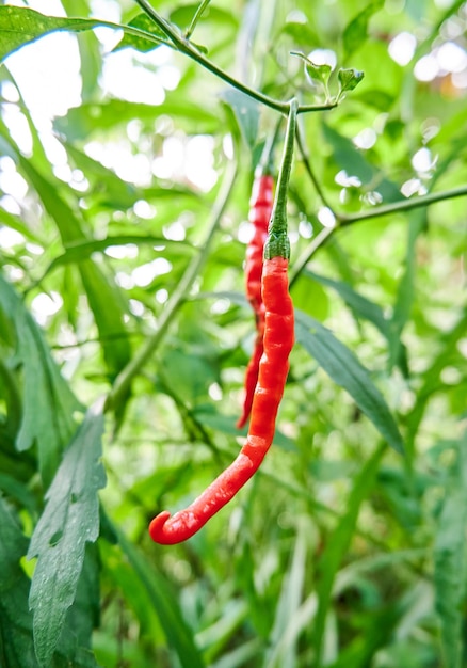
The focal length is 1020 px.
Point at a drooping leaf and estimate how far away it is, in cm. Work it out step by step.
Pixel: (348, 376)
Edges: (298, 313), (403, 450)
Apparent size = √((403 - 298)² + (450 - 313)²) = 173 px
Actual size ≈ 6.9 cm
Depth = focal length × actual size / apparent size = 1020 × 6.9 / 173 = 40.7 cm
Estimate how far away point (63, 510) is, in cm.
37.3
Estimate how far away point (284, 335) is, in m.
0.342
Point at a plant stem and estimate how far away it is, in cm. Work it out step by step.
Pixel: (176, 297)
Edges: (108, 410), (236, 162)
Apparent size = √((236 - 108)² + (410 - 162)²) = 279 px
Actual size ≈ 13.1 cm
Depth = focal length × actual size / apparent size = 1020 × 13.1 / 279 = 47.9 cm
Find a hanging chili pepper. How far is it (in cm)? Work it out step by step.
Pixel: (264, 378)
Edges: (191, 535), (296, 102)
Apparent size = √((296 - 191)² + (535 - 102)²) = 446 px
Actual size ≈ 14.9 cm
Depth = focal length × actual size / apparent size = 1020 × 14.9 / 446 = 34.1 cm
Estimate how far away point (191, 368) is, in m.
0.536
